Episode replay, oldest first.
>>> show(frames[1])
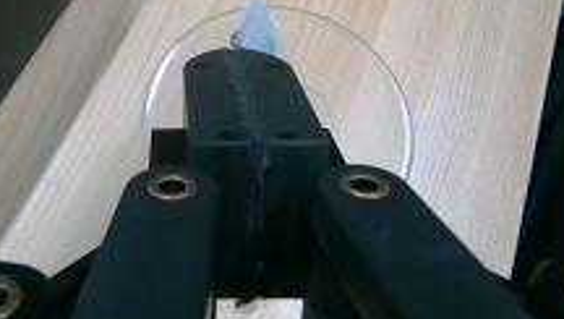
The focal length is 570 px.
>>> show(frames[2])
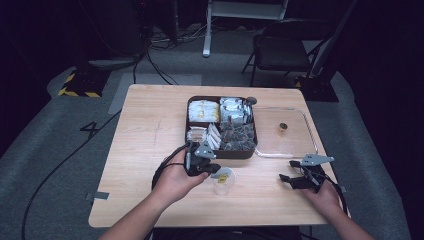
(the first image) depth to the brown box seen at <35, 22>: 22.4 centimetres
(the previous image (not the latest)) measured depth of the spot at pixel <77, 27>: 24.8 centimetres
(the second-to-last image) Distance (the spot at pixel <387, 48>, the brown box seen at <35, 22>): 16.2 centimetres
